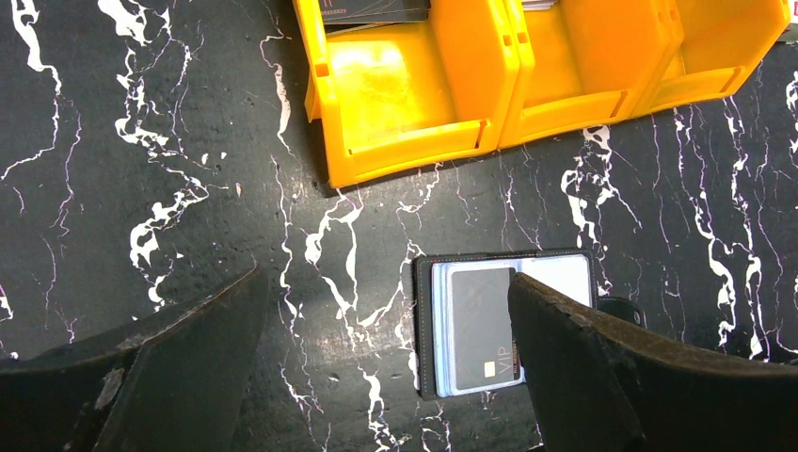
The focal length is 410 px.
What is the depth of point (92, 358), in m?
0.068
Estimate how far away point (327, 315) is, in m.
0.283
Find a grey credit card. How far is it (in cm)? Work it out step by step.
Position in the image: (486, 355)
Edges: (481, 269), (487, 385)
Apparent size = √((487 - 481)² + (385 - 269)²) = 116 px
Real size ≈ 8.5 cm
Distance = focal length × real size / apparent size = 410 × 8.5 / 116 = 30.0 cm
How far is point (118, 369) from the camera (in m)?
0.069
